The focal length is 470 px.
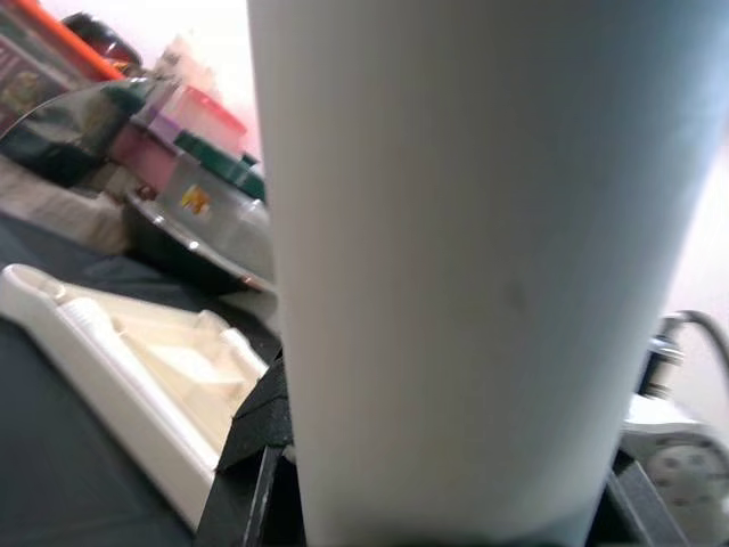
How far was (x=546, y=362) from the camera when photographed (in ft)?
0.198

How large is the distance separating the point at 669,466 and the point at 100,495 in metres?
0.353

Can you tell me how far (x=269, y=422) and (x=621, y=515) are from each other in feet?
0.182

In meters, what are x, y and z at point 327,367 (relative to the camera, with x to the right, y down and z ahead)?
(-0.005, 0.012, 0.063)

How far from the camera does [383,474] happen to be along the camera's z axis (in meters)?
0.065

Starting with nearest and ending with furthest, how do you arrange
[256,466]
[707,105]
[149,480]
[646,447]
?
1. [707,105]
2. [256,466]
3. [646,447]
4. [149,480]

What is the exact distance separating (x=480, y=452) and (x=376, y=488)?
0.050 feet

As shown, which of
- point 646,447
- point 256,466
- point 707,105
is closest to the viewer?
point 707,105

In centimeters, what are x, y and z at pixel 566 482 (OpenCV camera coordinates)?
(2.9, 3.0, 6.7)

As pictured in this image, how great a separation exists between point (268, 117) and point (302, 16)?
0.043 ft

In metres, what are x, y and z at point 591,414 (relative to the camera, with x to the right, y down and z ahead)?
(0.031, 0.019, 0.065)

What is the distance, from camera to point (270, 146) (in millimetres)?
62

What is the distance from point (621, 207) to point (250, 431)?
0.063 metres

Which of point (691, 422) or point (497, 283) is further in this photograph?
point (691, 422)

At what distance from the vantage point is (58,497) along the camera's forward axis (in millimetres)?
294

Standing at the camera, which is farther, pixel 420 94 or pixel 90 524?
pixel 90 524

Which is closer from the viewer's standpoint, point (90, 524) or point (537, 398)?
point (537, 398)

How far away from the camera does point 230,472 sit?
0.074 metres

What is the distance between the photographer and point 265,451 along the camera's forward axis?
7.3 cm

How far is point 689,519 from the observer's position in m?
0.250

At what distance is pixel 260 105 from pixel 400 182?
2.4cm

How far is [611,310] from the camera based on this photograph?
0.193ft

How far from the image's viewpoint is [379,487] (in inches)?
2.57
